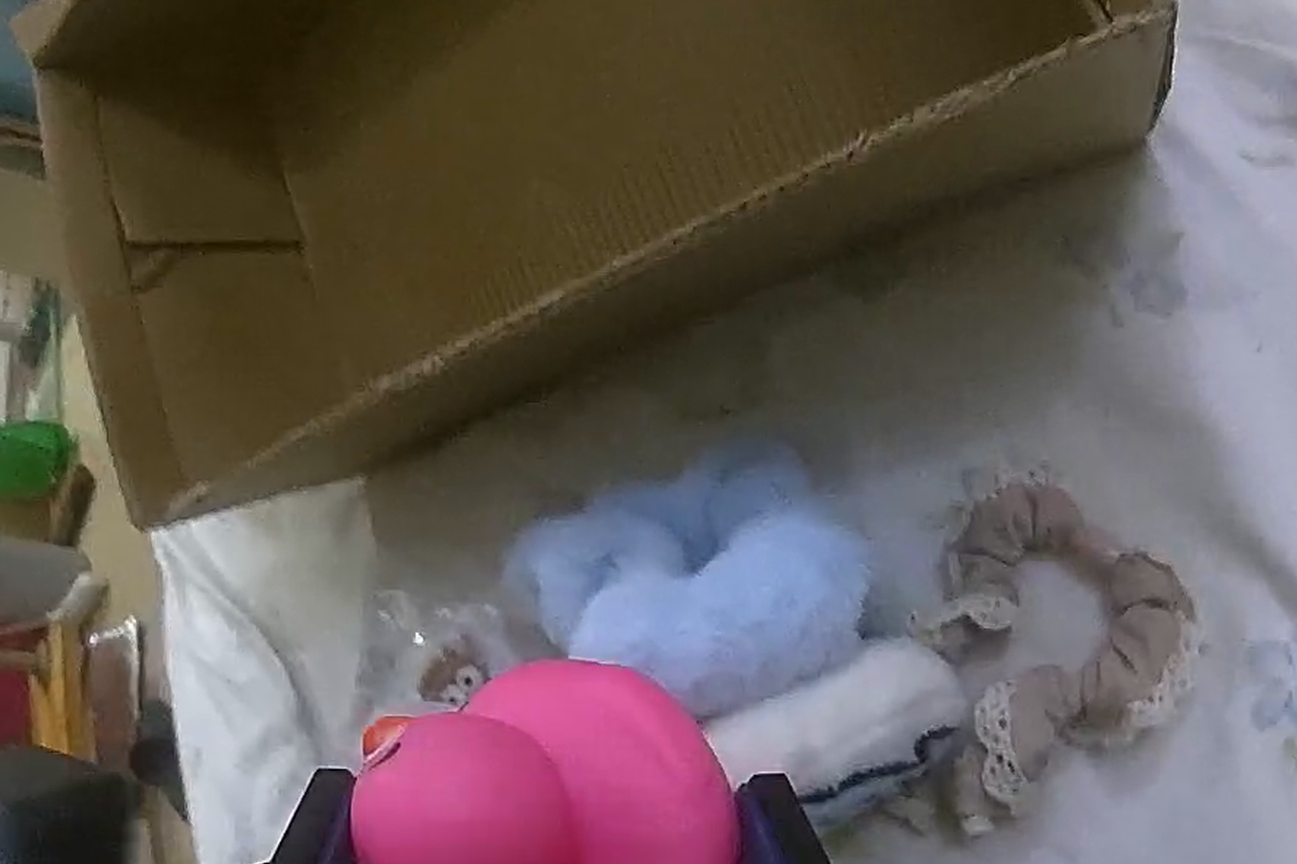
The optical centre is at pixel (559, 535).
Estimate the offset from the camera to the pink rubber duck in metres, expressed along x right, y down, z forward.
0.000, 0.030, 0.106
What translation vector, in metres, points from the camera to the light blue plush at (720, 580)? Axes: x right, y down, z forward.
0.030, 0.002, 0.160
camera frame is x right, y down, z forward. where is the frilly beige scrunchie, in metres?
0.113, 0.022, 0.148
